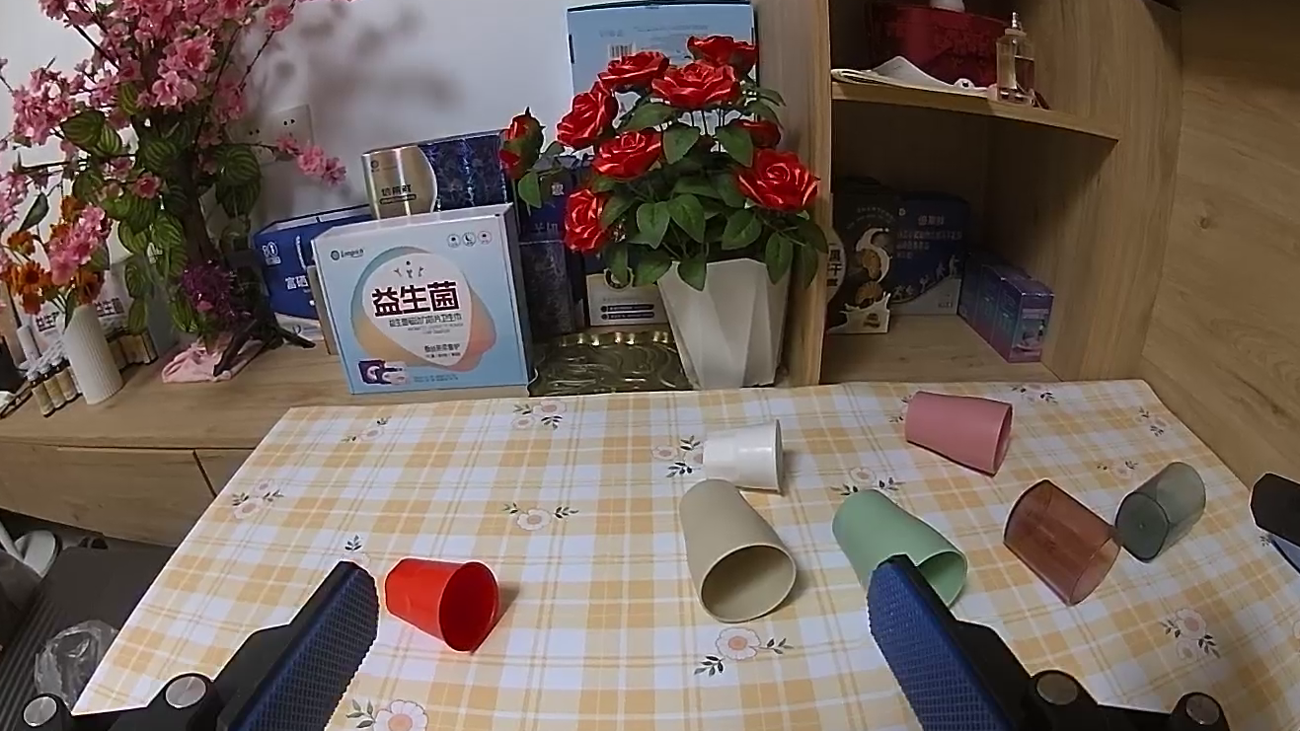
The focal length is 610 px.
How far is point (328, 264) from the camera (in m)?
0.736
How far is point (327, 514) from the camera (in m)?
0.546
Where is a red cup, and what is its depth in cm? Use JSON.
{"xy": [451, 598], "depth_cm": 40.6}
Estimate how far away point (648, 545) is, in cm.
49.6
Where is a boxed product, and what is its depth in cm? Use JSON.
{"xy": [423, 300], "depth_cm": 76.0}
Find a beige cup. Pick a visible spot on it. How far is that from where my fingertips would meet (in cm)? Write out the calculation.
Where the fingertips would meet: pixel (618, 546), depth ≈ 13.1 cm
Beige cup: pixel (741, 571), depth ≈ 44.4 cm
Ahead = object depth − fingertip depth = 44.4 − 13.1 = 31.3 cm
Right of the fingertips ≈ 9.4 cm
Down from the fingertips ≈ 10.5 cm
Total distance = √(ahead² + right² + down²) = √(31.3² + 9.4² + 10.5²) = 34.3 cm
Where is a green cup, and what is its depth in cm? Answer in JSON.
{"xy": [873, 532], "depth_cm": 40.7}
